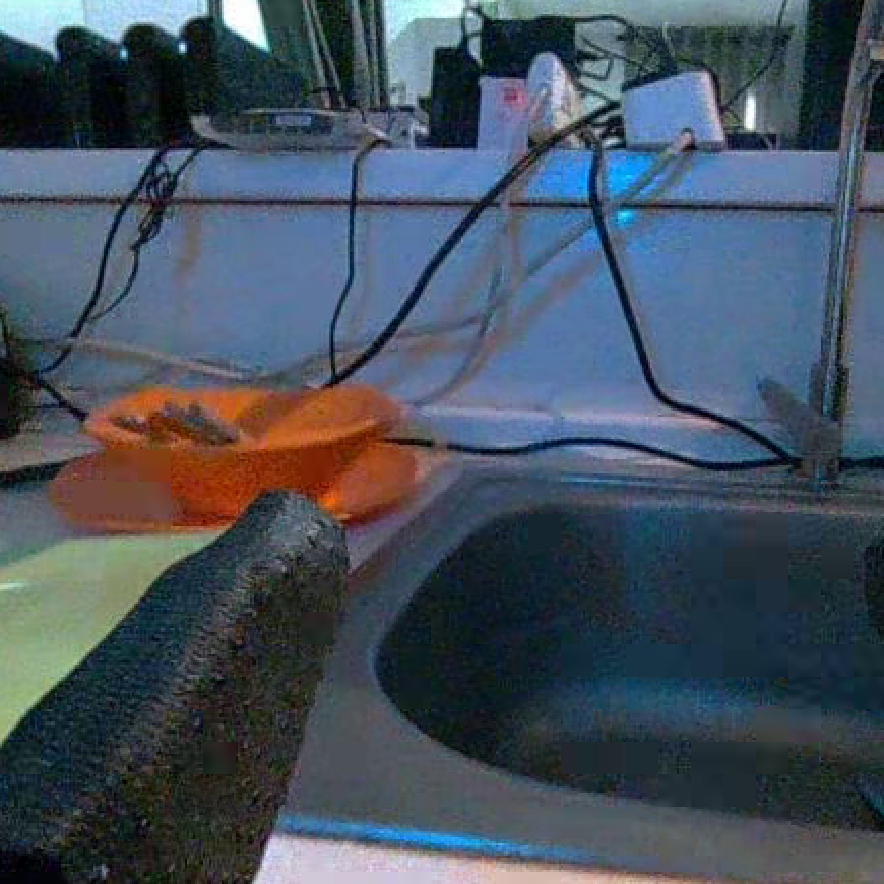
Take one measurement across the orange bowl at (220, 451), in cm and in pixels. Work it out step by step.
Real size ≈ 13.7 cm
Edge pixels: (108, 451), (360, 451)
Apparent size = 360 − 108 = 252 px
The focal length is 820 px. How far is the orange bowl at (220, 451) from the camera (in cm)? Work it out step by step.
Depth = focal length × real size ÷ apparent size = 820 × 13.7 ÷ 252 = 44.6 cm
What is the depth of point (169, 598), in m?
0.08
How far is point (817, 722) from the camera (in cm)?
59.3
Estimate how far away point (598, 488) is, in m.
0.61
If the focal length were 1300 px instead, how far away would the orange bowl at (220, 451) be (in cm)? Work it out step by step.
Depth = focal length × real size ÷ apparent size = 1300 × 13.7 ÷ 252 = 70.7 cm
